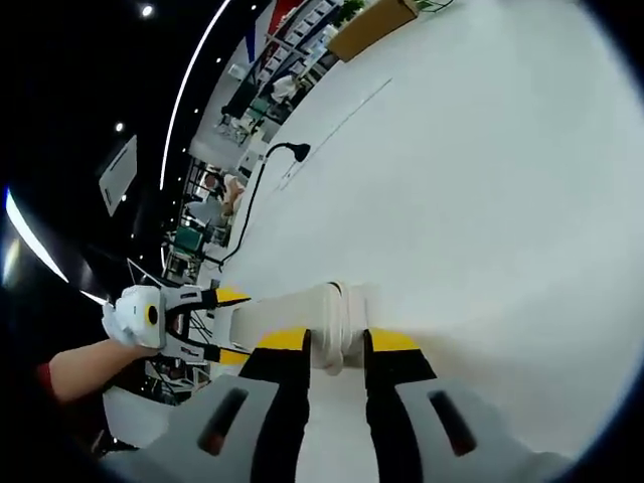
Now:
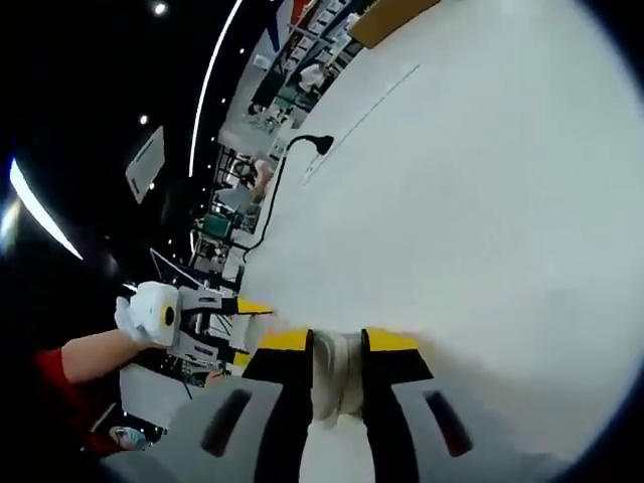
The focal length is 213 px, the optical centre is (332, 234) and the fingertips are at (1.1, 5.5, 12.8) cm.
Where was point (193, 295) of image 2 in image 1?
[175, 293]
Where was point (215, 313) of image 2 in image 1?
[197, 310]
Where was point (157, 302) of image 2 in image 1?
[140, 301]
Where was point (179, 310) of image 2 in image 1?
[162, 310]
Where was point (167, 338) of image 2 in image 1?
[153, 338]
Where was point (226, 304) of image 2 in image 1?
[206, 297]
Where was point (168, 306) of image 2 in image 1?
[151, 305]
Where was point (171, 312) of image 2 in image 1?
[154, 311]
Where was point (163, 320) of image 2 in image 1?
[148, 318]
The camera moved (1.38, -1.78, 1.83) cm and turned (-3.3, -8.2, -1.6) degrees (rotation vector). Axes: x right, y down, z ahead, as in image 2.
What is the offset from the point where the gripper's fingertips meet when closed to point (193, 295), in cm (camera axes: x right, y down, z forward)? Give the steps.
In image 1: (175, 293)
Lens distortion: too large to triangulate
Depth: about 23.2 cm
Right of the camera: about -18.6 cm
Down from the camera: about 8.1 cm
From the fingertips = (right, down, depth) - fingertips = (-18.6, 8.1, 23.2) - (1.1, 5.5, 12.8) = (-19.7, 2.6, 10.4) cm
Between the fingers? no
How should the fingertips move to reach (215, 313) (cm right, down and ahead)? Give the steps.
In image 1: (197, 310)
Lens distortion: too large to triangulate
Depth: about 24.0 cm
Right of the camera: about -15.7 cm
Down from the camera: about 10.6 cm
From the fingertips = (right, down, depth) - fingertips = (-15.7, 10.6, 24.0) - (1.1, 5.5, 12.8) = (-16.8, 5.1, 11.2) cm
Between the fingers? no
